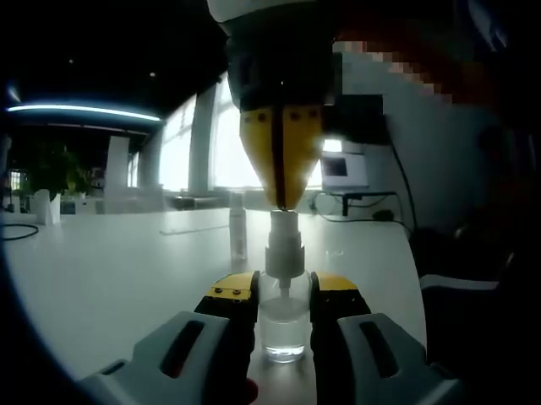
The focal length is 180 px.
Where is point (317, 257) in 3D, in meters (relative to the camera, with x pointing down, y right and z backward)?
(0.113, 0.077, -0.306)

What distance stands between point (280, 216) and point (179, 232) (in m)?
0.496

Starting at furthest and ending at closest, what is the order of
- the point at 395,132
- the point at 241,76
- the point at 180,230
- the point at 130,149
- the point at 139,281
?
the point at 130,149 → the point at 395,132 → the point at 180,230 → the point at 139,281 → the point at 241,76

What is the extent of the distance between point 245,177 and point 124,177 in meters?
4.264

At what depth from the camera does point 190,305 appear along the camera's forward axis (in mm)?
146

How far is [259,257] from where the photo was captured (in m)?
0.312

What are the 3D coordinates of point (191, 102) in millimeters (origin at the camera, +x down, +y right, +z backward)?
(-1800, -1612, -2869)

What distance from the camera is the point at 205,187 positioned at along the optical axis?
2.418 m

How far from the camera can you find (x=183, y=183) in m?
2.875

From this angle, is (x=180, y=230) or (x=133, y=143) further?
(x=133, y=143)

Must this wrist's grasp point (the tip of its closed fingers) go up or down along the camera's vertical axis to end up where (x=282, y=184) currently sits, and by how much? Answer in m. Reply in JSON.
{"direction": "up", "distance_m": 0.057}

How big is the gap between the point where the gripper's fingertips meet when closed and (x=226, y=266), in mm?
172

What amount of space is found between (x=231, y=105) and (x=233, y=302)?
255.0 centimetres

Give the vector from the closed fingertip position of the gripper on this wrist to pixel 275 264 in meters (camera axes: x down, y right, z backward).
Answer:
(-0.014, 0.003, 0.035)

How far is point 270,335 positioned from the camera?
86mm

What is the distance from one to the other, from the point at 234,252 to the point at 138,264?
0.578 ft

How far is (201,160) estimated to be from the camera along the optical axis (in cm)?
248.6

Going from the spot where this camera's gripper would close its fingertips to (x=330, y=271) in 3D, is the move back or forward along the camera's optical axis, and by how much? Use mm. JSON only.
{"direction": "forward", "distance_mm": 117}

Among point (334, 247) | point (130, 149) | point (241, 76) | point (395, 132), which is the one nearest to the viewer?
point (241, 76)

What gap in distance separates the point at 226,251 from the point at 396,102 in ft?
4.539

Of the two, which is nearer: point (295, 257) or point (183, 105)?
point (295, 257)

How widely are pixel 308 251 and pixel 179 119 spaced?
388.5 cm

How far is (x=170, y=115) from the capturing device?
3.451m

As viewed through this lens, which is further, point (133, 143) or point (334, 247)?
point (133, 143)

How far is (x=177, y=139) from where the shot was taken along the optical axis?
10.283 ft

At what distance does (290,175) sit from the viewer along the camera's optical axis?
99mm

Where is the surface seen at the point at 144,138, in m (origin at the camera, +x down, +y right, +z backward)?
(-1.724, -3.967, -4.195)
